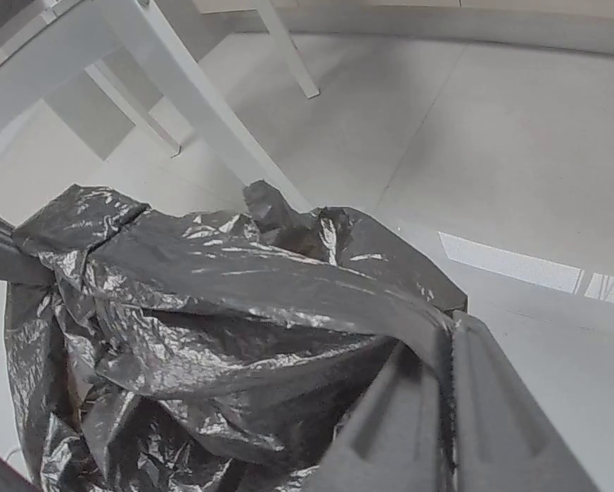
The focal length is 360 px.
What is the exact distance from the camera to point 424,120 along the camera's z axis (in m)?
0.529

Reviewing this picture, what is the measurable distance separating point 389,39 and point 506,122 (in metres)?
0.365

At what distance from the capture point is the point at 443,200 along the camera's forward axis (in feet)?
1.486

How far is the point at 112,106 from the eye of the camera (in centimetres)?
91.2

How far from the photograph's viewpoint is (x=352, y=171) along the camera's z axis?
55.0 cm

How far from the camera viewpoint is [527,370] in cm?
33.2

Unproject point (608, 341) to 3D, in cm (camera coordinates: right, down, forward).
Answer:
(28.2, 11.9, 28.9)

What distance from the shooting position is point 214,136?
0.963 ft

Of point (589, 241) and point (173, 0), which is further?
point (173, 0)

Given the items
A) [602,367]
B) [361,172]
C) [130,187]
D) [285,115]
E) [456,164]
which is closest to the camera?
[602,367]

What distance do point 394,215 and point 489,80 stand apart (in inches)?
11.37

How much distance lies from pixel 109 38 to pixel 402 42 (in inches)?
24.05

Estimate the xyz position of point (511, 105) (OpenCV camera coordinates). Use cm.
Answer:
(30.3, -20.2, 45.9)

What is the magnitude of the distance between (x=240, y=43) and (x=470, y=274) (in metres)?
0.917

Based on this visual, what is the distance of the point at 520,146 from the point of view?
0.426 meters

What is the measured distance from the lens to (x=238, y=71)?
87.9cm

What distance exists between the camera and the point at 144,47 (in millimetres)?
226

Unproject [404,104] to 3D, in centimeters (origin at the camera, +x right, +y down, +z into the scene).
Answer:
(15.6, -23.3, 56.6)

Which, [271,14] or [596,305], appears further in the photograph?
[271,14]

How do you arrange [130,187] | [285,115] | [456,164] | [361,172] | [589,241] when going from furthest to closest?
[130,187] → [285,115] → [361,172] → [456,164] → [589,241]

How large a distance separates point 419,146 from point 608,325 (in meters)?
0.352

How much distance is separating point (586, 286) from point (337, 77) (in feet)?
1.936

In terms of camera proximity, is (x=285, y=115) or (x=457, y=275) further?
(x=285, y=115)
